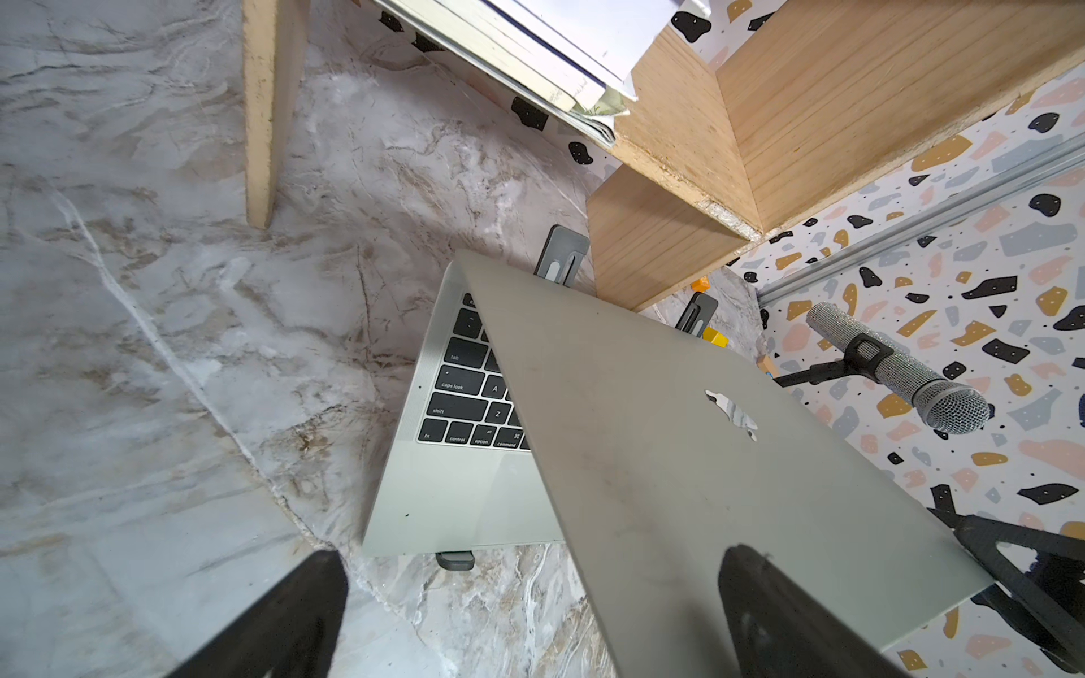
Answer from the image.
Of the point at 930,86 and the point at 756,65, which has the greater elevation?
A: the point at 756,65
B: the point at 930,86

B: the point at 930,86

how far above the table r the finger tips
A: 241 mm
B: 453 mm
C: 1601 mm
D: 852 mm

A: 241 mm

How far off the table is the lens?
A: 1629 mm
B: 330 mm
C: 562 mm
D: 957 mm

B: 330 mm

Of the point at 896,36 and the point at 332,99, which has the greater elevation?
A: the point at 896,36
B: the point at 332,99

A: the point at 896,36

